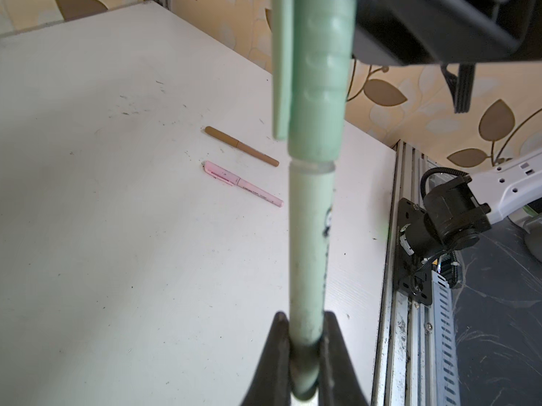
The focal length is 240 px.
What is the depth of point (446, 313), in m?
0.406
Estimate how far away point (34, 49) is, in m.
0.391
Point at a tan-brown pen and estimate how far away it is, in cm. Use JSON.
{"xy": [212, 131], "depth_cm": 42.4}
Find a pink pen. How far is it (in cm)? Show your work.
Pixel: (212, 168)
Opposite edges: (203, 164), (281, 206)
Size in the image = sqrt((281 - 203)**2 + (206 - 164)**2) = 89 px
True size ~ 13.7 cm
Depth = focal length * true size / size in the image = 240 * 13.7 / 89 = 36.9 cm
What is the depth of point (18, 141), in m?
0.307
